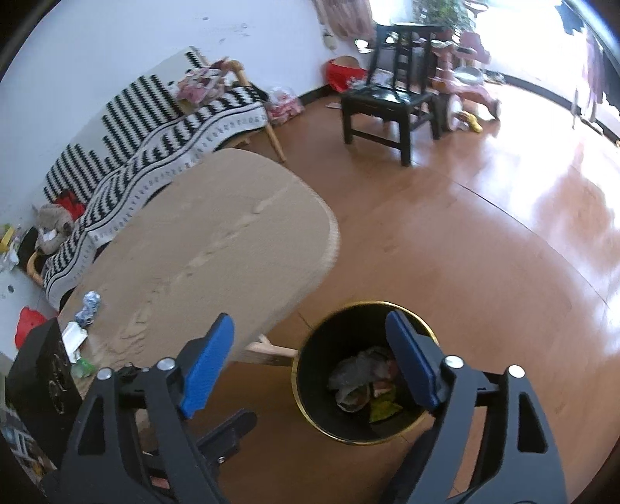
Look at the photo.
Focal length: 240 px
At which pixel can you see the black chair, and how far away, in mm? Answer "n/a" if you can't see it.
<388, 97>, 899mm
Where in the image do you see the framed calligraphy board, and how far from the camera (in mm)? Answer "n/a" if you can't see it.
n/a
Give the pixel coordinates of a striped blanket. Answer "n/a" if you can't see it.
<155, 128>
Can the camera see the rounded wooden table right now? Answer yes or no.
Yes
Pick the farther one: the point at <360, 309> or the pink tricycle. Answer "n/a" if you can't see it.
Of the point at <360, 309> and the pink tricycle, the more remote from the camera is the pink tricycle.
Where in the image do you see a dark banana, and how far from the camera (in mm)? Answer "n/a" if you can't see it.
n/a
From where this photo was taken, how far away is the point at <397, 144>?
The point at <397, 144> appears at a camera distance of 950mm.
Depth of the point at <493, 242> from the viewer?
The point at <493, 242> appears at a camera distance of 646mm.
